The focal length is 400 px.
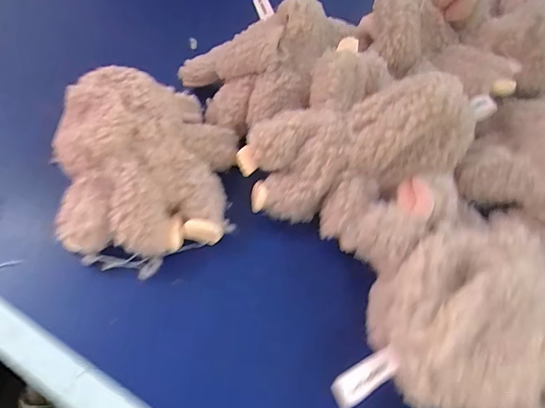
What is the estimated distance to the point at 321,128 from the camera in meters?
0.232

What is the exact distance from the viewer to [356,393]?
0.577 feet

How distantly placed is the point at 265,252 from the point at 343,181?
0.061 metres

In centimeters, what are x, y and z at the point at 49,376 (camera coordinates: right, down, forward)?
(-11.1, 8.6, 20.1)

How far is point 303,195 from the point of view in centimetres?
23.5

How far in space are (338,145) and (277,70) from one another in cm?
7.4

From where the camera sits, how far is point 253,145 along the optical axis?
9.36 inches

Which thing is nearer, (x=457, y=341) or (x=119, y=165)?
(x=457, y=341)

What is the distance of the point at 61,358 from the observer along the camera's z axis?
206mm

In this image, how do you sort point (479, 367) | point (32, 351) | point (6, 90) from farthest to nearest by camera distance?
point (6, 90) → point (32, 351) → point (479, 367)

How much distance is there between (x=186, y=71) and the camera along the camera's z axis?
0.311 meters

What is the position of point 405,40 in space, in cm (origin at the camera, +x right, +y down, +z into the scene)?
(9.1, -11.2, 27.6)

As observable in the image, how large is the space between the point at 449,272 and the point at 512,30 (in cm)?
17.5

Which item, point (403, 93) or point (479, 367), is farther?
point (403, 93)

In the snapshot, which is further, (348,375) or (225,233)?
(225,233)

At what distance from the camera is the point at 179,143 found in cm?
24.0

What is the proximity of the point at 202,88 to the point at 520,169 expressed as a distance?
221 mm

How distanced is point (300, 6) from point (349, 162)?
4.45 inches

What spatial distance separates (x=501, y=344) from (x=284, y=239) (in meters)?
0.122

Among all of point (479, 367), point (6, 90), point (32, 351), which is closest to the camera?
point (479, 367)

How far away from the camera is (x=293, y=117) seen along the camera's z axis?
23.5 centimetres

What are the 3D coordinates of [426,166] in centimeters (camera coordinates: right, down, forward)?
(8.7, -2.1, 22.7)

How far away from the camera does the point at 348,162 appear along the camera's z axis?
0.229 m
